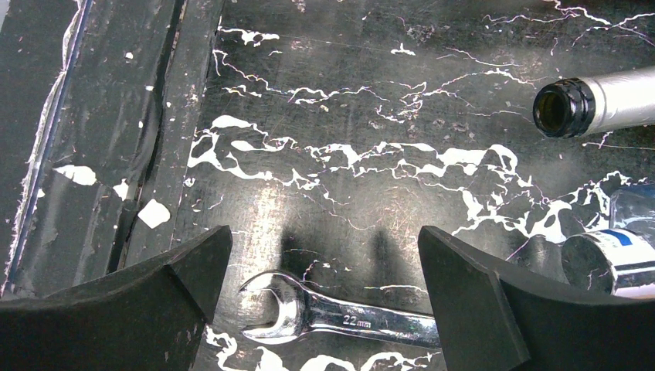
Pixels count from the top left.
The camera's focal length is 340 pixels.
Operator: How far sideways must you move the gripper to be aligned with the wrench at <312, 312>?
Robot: left 0.008 m
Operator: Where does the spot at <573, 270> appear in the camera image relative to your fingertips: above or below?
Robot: below
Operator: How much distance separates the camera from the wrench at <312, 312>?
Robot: ~0.205 m
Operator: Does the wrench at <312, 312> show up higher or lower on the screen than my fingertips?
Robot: lower
